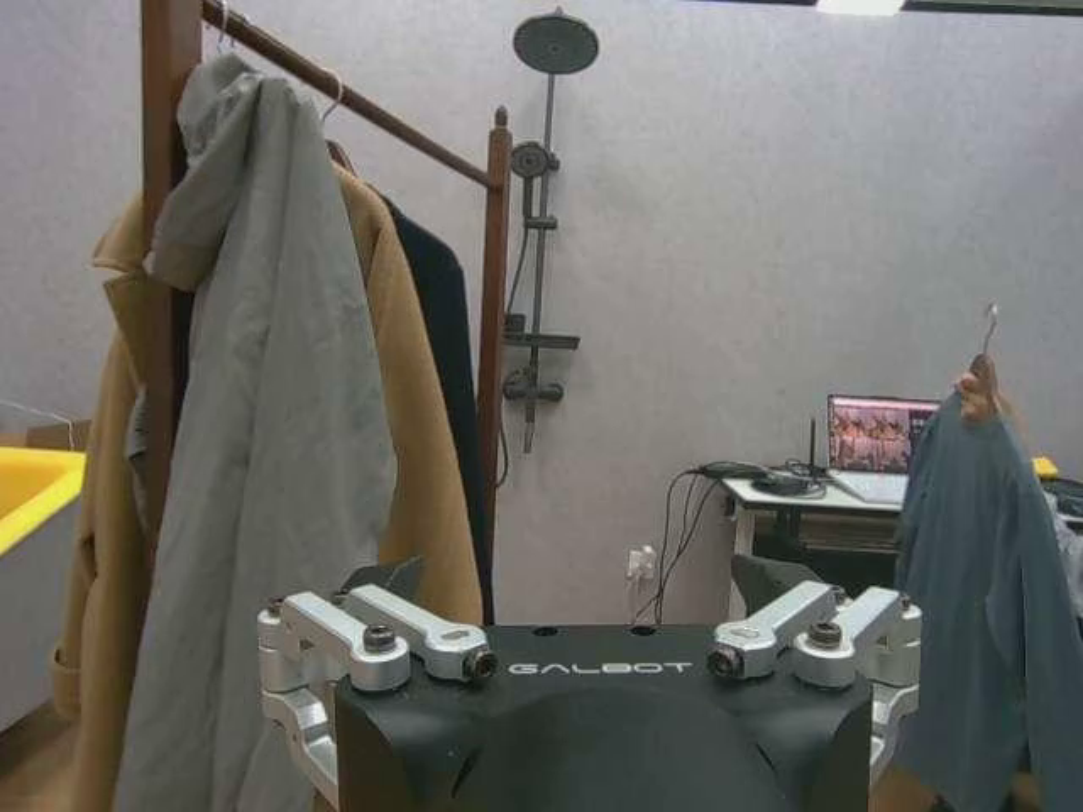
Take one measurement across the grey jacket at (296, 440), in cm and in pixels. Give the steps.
Real span ≈ 18.1 cm
Endpoints: (178, 433), (391, 447)
Span in pixels = sqrt((391 - 178)^2 + (447 - 433)^2) = 213 px
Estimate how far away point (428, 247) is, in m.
0.764
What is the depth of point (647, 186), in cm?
214.5
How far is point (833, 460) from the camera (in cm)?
197.5
